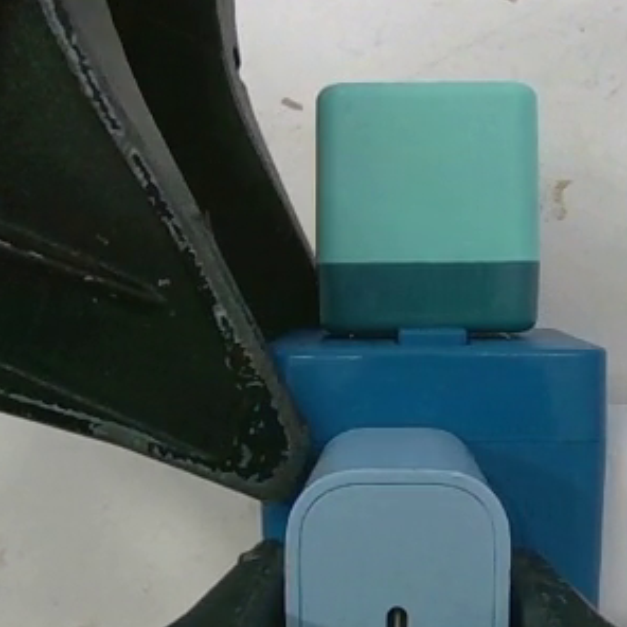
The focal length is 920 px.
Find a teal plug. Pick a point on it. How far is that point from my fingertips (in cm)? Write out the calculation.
Where the fingertips would meet: at (396, 562), depth ≈ 14.9 cm
Teal plug: at (424, 145), depth ≈ 16.3 cm
Ahead = object depth - fingertip depth = 16.3 - 14.9 = 1.4 cm
Right of the fingertips ≈ 0.5 cm
Down from the fingertips ≈ -7.2 cm
Straight-line distance = √(ahead² + right² + down²) = √(1.4² + 0.5² + (-7.2)²) = 7.4 cm
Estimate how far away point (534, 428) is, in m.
0.152
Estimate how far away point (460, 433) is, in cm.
15.2
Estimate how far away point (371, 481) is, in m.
0.111
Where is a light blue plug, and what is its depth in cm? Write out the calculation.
Pixel: (399, 524)
Edge pixels: (287, 612), (507, 612)
Size in pixels = 507 - 287 = 220 px
True size ≈ 2.7 cm
Depth = focal length × true size / size in pixels = 920 × 2.7 / 220 = 11.3 cm
